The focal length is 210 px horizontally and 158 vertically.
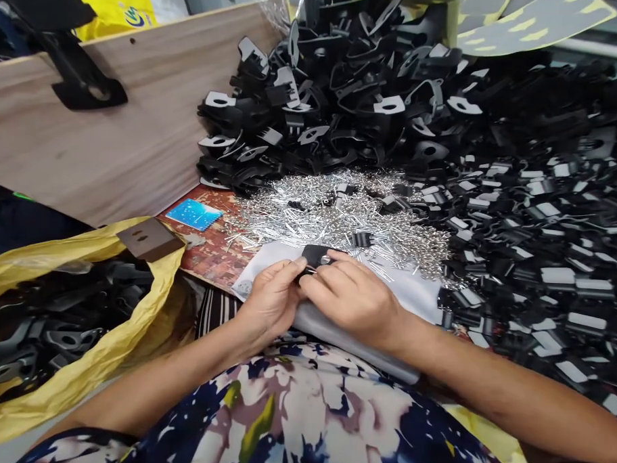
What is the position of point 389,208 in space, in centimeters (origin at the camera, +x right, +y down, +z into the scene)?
(16.1, -6.2, 43.9)

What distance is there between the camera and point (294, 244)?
0.410 m

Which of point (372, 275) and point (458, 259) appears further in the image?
point (458, 259)

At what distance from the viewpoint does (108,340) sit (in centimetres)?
30.2

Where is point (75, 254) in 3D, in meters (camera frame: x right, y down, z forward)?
(-0.416, 0.054, 0.352)

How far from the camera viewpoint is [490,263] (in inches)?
16.29

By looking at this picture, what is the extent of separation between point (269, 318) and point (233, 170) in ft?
1.322

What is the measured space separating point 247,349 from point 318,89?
0.558 metres

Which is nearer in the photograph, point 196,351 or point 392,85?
point 196,351

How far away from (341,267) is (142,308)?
0.328m

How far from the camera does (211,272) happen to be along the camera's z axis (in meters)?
0.387

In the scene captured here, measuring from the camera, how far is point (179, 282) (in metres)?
0.481

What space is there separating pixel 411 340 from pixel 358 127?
50.2 cm

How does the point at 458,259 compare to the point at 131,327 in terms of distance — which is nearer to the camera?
the point at 131,327

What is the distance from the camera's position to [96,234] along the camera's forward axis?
0.357m

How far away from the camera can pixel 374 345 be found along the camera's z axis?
22.3 cm

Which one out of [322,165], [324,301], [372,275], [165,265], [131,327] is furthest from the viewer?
[322,165]

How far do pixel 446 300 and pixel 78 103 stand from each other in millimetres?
644

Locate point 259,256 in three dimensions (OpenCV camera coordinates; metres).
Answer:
(-0.095, 0.062, 0.400)

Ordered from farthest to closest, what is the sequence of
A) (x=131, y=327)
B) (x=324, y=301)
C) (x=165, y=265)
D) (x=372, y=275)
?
(x=165, y=265) → (x=131, y=327) → (x=372, y=275) → (x=324, y=301)

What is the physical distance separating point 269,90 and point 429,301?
0.556m

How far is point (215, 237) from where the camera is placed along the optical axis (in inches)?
16.86

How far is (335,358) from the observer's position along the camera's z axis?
0.295 meters
